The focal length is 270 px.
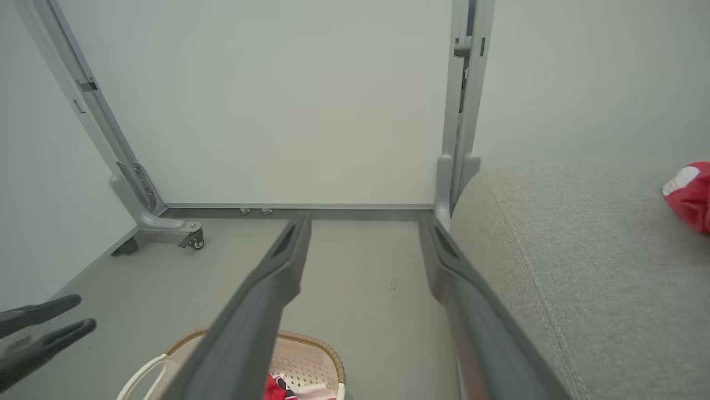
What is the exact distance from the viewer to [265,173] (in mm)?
825

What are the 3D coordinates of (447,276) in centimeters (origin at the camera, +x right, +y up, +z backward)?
(2.9, -2.3, -8.2)

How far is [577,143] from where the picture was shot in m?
0.638

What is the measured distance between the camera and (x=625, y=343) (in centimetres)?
18.5

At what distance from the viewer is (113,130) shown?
799 millimetres

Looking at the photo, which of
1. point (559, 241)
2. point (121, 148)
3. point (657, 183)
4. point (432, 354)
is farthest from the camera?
point (121, 148)

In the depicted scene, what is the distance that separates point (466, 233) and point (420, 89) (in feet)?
1.257

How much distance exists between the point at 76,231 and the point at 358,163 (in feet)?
2.484

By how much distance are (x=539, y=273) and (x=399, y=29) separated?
0.544 m

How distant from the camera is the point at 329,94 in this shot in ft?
2.200

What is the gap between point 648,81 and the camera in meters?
0.544

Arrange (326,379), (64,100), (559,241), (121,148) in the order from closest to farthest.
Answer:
(559,241)
(326,379)
(64,100)
(121,148)

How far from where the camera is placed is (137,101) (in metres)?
0.754

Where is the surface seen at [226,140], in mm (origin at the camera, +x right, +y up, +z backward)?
(-366, 170, -782)

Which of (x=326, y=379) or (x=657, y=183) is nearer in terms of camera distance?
(x=657, y=183)

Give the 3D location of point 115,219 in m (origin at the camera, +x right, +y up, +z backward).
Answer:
(-0.692, -0.059, -0.774)

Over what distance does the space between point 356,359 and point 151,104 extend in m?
0.848

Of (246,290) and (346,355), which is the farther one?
(346,355)

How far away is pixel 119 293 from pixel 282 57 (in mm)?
772

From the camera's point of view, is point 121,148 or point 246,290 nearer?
point 246,290

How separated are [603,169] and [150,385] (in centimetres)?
85.3

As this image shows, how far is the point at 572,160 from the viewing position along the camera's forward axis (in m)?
0.392

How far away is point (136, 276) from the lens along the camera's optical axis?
2.571 feet
